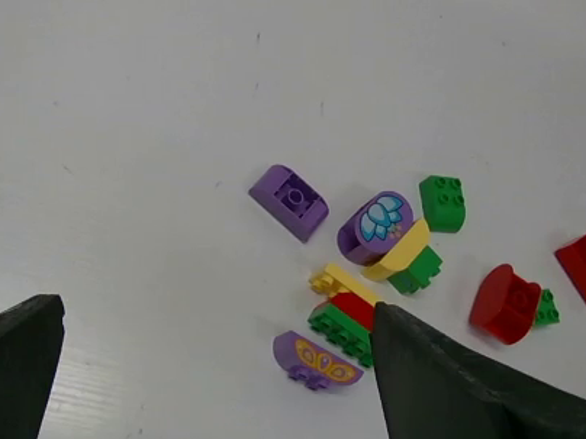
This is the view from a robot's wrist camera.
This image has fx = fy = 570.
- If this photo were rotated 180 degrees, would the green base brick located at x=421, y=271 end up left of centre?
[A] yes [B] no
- [A] yes
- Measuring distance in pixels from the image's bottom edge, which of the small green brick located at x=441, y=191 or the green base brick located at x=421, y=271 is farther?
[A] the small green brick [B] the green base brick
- [A] the small green brick
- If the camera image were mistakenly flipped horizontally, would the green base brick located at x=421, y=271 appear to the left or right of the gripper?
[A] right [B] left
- [B] left
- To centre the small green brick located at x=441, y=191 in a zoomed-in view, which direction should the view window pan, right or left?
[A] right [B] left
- [A] right
